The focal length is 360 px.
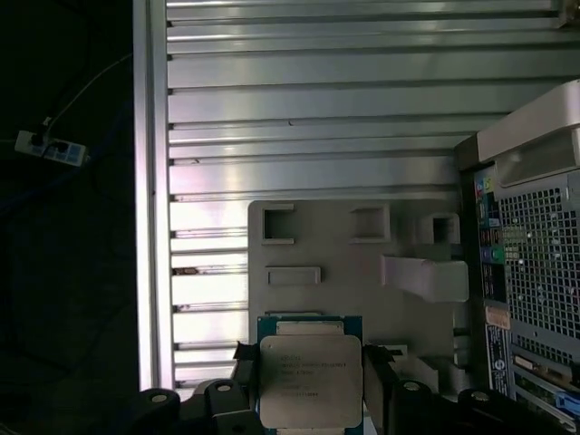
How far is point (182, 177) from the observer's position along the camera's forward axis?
0.39m

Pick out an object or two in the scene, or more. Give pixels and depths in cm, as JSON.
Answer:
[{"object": "cpu", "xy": [310, 381], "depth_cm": 14.9}]

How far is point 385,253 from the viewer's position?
383mm

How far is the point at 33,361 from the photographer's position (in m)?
1.17

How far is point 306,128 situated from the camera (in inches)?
15.63

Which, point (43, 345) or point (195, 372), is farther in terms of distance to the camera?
point (43, 345)

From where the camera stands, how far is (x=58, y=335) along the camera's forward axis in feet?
3.83

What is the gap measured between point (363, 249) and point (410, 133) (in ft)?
0.46

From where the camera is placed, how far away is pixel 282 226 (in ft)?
1.26

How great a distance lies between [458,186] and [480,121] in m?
0.08

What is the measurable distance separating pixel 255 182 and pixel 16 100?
1.27m

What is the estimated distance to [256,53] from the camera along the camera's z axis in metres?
0.40

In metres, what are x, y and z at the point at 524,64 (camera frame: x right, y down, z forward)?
(0.269, -0.181, 0.406)

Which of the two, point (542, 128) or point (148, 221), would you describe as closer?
point (542, 128)

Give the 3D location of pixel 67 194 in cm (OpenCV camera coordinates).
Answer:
(-73.6, -9.5, 118.6)

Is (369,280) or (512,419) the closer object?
(512,419)

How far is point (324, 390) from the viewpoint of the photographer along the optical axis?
0.15m

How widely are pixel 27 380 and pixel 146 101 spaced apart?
1.23m
